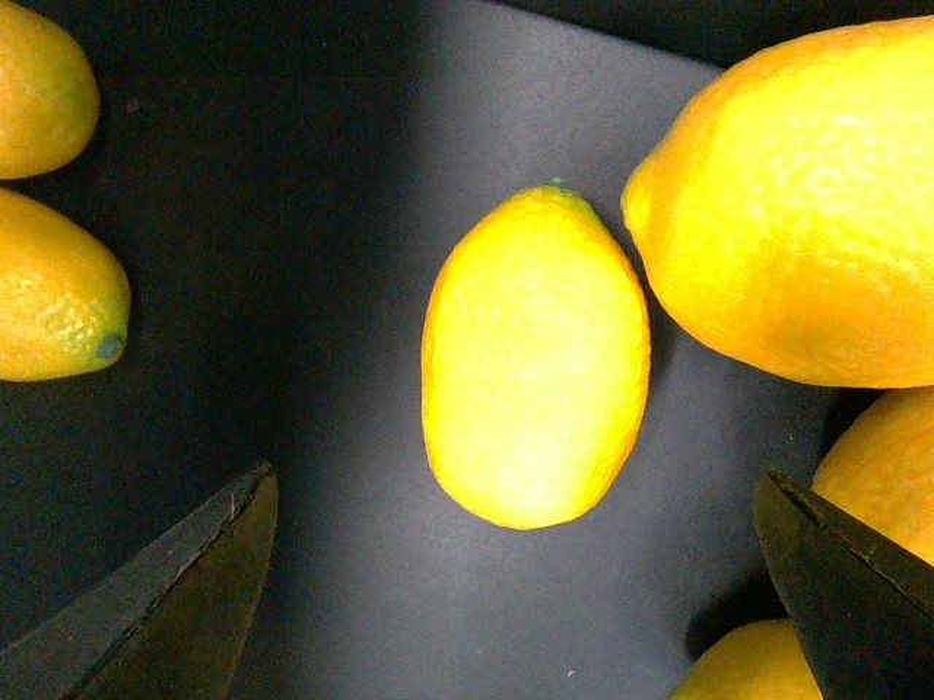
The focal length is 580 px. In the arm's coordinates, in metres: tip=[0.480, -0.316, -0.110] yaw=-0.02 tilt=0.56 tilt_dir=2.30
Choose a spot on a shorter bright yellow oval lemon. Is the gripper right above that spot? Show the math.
Shorter bright yellow oval lemon: pixel (536, 334)
Where the gripper would land: (551, 449)
Gap right in the picture ≈ -0.003 m
Gap up in the picture ≈ 0.024 m
Picture right, in the arm's axes = (cos(yaw), sin(yaw)) = (cos(-0.02), sin(-0.02)) = (1.000, -0.020)
Picture up, in the arm's axes = (-sin(yaw), cos(yaw)) = (0.020, 1.000)
Move = gap right × picture right + gap up × picture up = -0.003 × (1.000, -0.020) + 0.024 × (0.020, 1.000) = (-0.003, 0.024) m
New position = tip + move = (0.480, -0.316) + (-0.003, 0.024) = (0.477, -0.292) m
Length of the move = √((-0.003)² + 0.024²) = 0.024 m
Lined up (within 0.02 m)? 0.024 ≥ 0.02, so no
